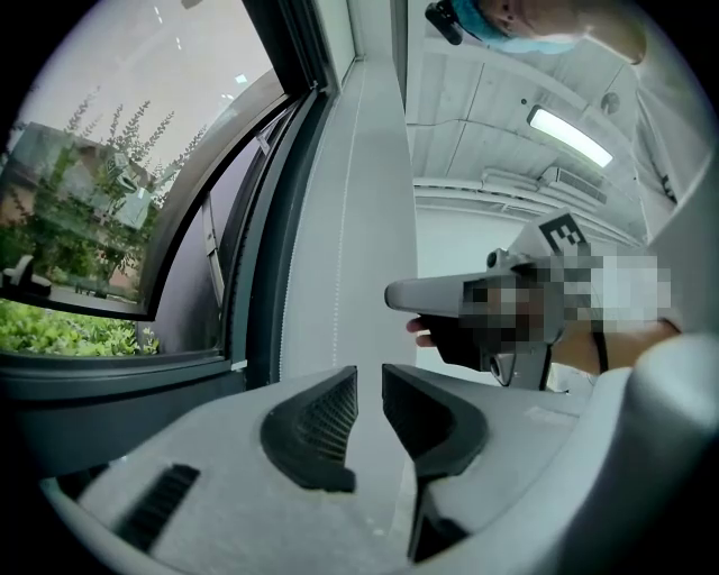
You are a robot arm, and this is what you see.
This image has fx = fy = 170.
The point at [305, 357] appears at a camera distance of 27.0 centimeters.
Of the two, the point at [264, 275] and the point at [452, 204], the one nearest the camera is the point at [264, 275].
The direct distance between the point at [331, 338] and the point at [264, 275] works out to 15.9 centimeters.
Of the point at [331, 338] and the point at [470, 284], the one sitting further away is the point at [331, 338].
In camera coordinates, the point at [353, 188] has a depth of 32.0 centimeters.
